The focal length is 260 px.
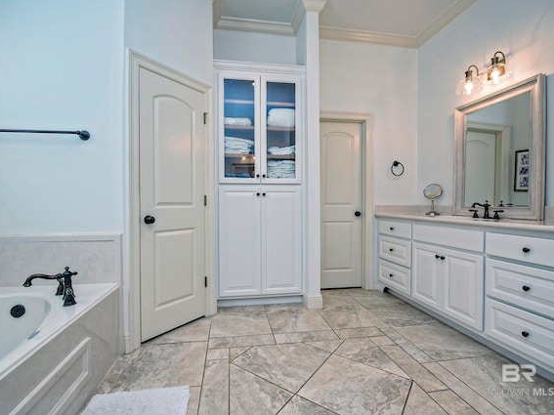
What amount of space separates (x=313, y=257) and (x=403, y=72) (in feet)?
7.80

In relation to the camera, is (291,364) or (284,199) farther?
(284,199)

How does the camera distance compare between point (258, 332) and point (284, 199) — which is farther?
point (284, 199)

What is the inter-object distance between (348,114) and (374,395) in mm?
2561

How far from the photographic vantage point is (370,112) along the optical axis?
2.99m

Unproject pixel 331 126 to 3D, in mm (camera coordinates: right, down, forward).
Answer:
(612, -918, 2998)

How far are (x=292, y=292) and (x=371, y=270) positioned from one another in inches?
41.1

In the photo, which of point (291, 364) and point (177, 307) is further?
point (177, 307)

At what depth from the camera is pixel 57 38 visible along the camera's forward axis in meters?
1.65

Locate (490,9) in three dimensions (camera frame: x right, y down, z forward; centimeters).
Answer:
(180, -168, 229)

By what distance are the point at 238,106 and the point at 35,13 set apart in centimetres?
148

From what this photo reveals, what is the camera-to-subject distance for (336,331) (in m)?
2.03

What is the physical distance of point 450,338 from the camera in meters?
1.95

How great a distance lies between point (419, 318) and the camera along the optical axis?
229 cm

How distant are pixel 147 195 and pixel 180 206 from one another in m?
0.27

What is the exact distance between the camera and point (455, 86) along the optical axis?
2.62m

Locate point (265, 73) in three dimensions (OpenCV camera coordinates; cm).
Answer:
(-12, -125, 246)

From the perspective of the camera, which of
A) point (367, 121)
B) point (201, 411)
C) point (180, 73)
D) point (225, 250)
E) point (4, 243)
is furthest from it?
point (367, 121)

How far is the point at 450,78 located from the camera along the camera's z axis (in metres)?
2.68

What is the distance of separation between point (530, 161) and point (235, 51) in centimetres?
273

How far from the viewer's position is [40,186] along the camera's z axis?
64.4 inches

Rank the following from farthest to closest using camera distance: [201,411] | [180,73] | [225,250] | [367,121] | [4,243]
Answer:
[367,121], [225,250], [180,73], [4,243], [201,411]

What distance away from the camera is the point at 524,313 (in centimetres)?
155
